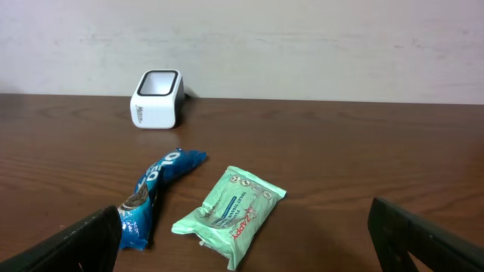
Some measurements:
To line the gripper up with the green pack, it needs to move 1.5 centimeters left.
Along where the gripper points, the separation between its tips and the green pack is 12.4 centimeters.
